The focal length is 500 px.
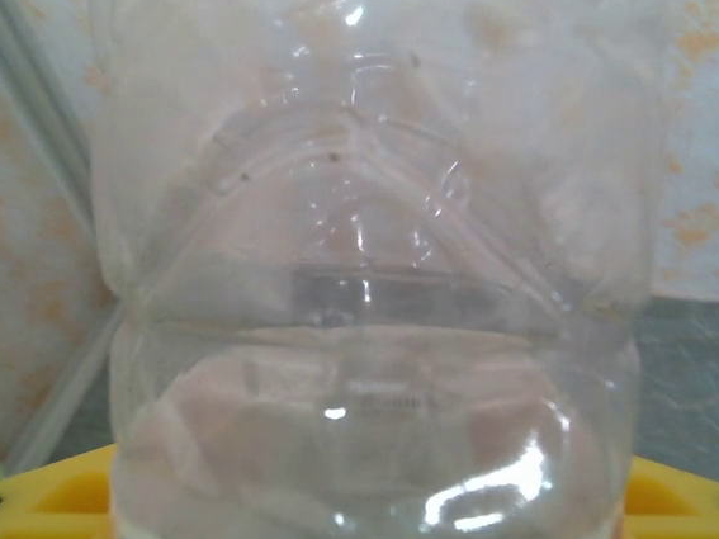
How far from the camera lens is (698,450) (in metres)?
0.43

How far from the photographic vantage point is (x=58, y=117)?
494 millimetres

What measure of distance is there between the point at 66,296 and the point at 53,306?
2.0 cm

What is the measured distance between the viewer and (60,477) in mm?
69

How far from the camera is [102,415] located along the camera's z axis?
48.3cm

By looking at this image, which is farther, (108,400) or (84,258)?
(84,258)

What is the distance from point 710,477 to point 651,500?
45.1cm

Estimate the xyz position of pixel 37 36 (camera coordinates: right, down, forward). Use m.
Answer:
(-0.298, -0.216, 0.451)

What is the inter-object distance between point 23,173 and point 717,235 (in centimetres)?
68.8

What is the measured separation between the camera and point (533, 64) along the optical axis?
507mm

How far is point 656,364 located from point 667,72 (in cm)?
27.1

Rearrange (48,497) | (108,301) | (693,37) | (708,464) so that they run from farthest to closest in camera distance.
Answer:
1. (108,301)
2. (708,464)
3. (693,37)
4. (48,497)

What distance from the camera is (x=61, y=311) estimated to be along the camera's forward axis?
0.57m

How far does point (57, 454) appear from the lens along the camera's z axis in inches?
18.06

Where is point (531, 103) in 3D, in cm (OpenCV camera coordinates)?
(18.1, -17.4, 52.0)

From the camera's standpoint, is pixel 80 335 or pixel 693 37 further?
pixel 80 335

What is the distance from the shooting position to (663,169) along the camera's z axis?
43.9 cm
